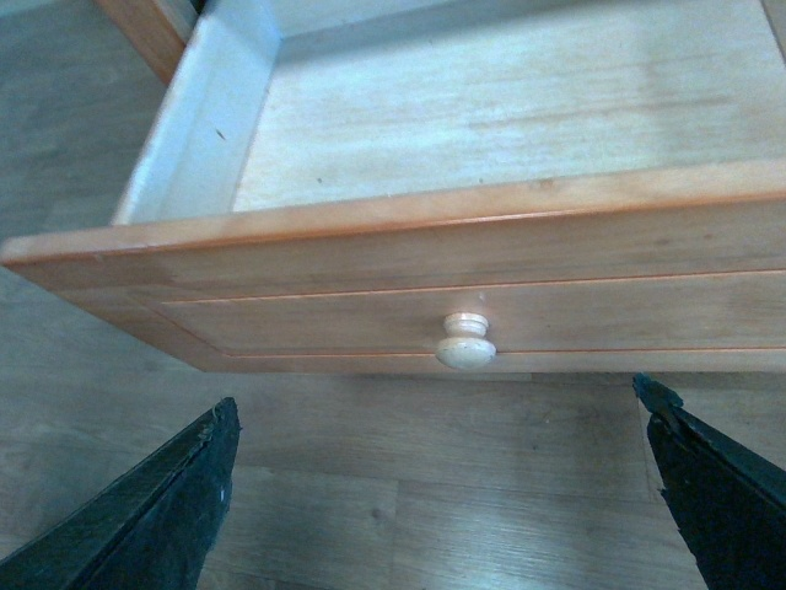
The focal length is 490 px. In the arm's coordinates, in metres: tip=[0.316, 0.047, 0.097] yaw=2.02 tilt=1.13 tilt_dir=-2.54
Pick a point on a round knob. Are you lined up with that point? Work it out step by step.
Round knob: at (464, 349)
Going straight down, the gripper lands at: (547, 574)
Offset right in the picture: about -0.005 m
Offset up in the picture: about 0.052 m
Picture right, in the arm's axes = (cos(yaw), sin(yaw)) = (cos(2.02), sin(2.02)) = (-0.434, 0.901)
Picture up, in the arm's axes = (-sin(yaw), cos(yaw)) = (-0.901, -0.434)
Move = offset right * picture right + offset up * picture up = -0.005 * (-0.434, 0.901) + 0.052 * (-0.901, -0.434) = (-0.045, -0.027) m
Target = tip + move = (0.316, 0.047) + (-0.045, -0.027) = (0.271, 0.020) m
Distance to move = sqrt((-0.045)^2 + (-0.027)^2) = 0.052 m
Lined up (within 0.02 m)? 0.052 >= 0.02, so no
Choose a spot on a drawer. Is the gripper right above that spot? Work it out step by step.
Drawer: at (361, 169)
Going straight down, the gripper lands at: (547, 574)
Offset right in the picture: about -0.067 m
Offset up in the picture: about 0.209 m
Picture right, in the arm's axes = (cos(yaw), sin(yaw)) = (cos(2.02), sin(2.02)) = (-0.434, 0.901)
Picture up, in the arm's axes = (-sin(yaw), cos(yaw)) = (-0.901, -0.434)
Move = offset right * picture right + offset up * picture up = -0.067 * (-0.434, 0.901) + 0.209 * (-0.901, -0.434) = (-0.159, -0.151) m
Target = tip + move = (0.316, 0.047) + (-0.159, -0.151) = (0.157, -0.104) m
Distance to move = sqrt((-0.159)^2 + (-0.151)^2) = 0.219 m
Lined up (within 0.02 m)? 0.219 >= 0.02, so no
